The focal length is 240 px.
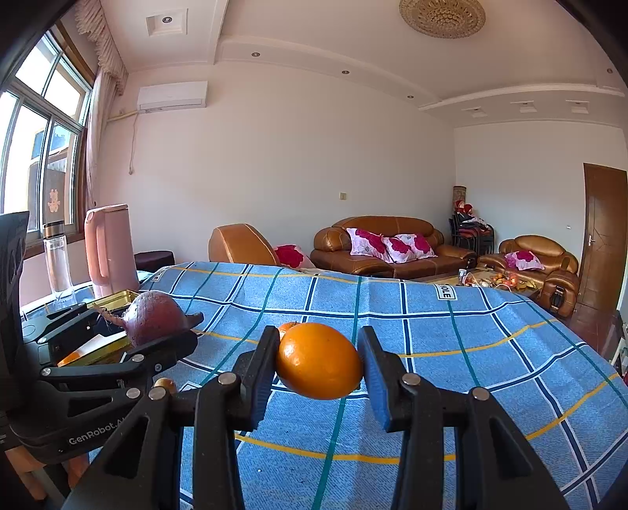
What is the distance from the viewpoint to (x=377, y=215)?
3036 millimetres

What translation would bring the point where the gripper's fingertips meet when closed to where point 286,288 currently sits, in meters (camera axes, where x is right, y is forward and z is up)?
(-0.054, 0.297, 0.005)

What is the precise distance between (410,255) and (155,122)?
3.25 metres

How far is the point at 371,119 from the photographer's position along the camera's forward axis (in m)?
2.88

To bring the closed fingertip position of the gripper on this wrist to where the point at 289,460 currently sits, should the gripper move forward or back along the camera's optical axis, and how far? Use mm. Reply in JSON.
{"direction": "forward", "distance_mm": 20}

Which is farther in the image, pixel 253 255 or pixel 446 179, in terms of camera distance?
pixel 446 179

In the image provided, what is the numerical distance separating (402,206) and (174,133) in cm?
321.3

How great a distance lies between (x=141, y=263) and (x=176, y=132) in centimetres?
143.7

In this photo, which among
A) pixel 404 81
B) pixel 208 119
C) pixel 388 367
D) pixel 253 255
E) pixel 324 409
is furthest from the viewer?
pixel 404 81

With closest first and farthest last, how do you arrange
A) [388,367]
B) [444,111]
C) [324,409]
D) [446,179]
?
[388,367], [324,409], [444,111], [446,179]

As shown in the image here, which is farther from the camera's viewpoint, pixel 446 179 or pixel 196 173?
pixel 446 179

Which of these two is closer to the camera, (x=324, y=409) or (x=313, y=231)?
(x=324, y=409)

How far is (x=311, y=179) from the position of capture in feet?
9.02

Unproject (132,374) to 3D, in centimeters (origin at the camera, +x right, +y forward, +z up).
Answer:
(-9.3, 8.6, -5.2)

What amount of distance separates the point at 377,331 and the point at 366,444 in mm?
192

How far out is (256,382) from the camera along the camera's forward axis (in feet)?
0.24

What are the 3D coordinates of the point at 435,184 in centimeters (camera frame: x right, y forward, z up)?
(204.2, 362.2, 147.1)

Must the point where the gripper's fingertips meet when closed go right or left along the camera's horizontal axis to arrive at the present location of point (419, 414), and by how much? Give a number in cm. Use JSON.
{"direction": "right", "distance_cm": 2.9}

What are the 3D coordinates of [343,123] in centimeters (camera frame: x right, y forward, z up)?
(35.2, 273.1, 191.9)

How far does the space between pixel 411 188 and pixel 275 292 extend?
11.800ft

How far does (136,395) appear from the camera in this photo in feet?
0.22

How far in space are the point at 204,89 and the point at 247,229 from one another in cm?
181.7

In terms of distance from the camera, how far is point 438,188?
12.048 ft

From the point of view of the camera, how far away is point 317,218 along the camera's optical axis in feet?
9.48

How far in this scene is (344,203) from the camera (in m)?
2.99

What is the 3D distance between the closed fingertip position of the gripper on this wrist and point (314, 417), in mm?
125

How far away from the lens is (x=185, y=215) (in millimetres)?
2244
